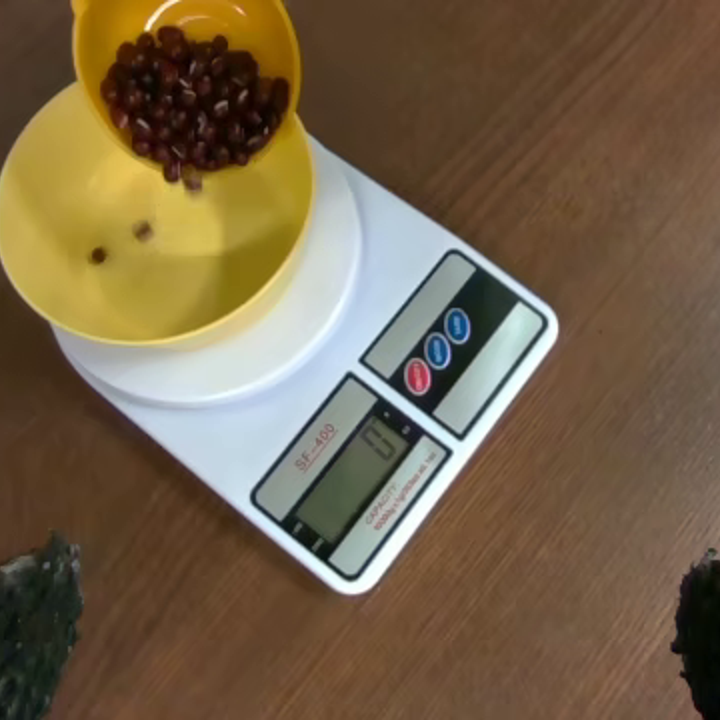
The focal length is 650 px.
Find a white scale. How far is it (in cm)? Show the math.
Location: (329, 417)
Endpoints: (199, 477), (417, 211)
Apparent size = √((417 − 199)² + (477 − 211)²) = 344 px
True size ≈ 15.1 cm
Distance from the camera = focal length × true size ÷ apparent size = 650 × 15.1 ÷ 344 = 28.5 cm
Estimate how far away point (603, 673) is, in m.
0.26
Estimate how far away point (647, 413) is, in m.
0.29
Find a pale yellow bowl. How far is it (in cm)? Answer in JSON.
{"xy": [181, 287], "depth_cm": 27.3}
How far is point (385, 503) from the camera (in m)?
0.27
